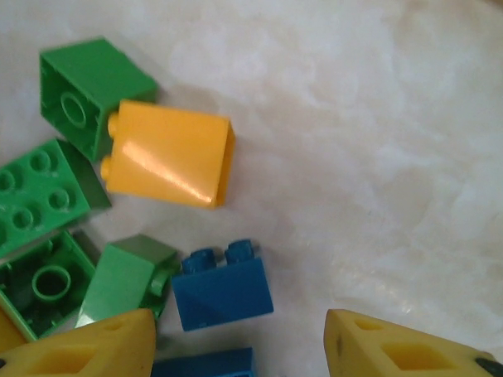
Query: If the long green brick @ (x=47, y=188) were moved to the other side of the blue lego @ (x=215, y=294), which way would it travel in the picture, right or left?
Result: right
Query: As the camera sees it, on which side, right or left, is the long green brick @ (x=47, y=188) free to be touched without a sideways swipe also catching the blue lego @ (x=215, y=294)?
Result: left
